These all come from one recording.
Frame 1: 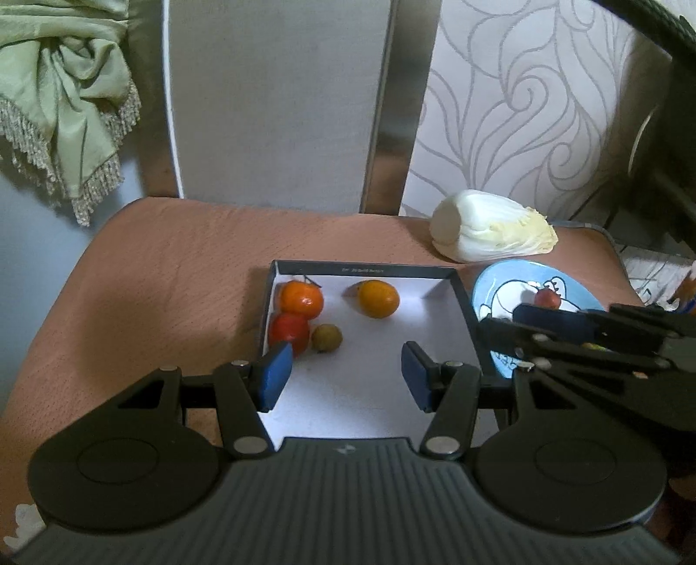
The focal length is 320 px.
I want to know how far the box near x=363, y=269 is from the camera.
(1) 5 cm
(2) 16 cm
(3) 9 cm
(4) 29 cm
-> 4
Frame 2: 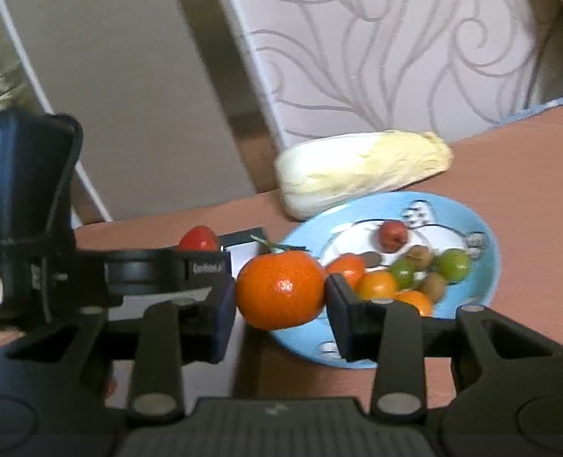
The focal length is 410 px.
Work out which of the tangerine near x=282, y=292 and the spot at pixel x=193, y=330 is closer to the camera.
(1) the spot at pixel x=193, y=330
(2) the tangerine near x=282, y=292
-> 1
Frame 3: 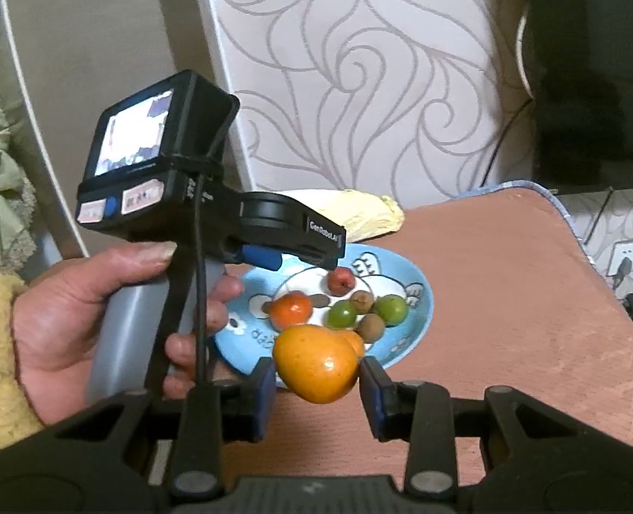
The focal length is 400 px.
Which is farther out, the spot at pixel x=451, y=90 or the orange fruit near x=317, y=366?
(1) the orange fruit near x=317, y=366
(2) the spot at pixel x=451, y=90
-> 2
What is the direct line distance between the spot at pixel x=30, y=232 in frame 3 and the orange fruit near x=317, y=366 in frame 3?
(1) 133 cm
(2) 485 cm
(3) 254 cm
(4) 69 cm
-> 4
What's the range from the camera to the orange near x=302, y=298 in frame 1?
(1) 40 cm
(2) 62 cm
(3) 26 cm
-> 3
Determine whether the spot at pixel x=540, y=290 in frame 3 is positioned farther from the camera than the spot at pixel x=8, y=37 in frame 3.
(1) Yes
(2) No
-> 2
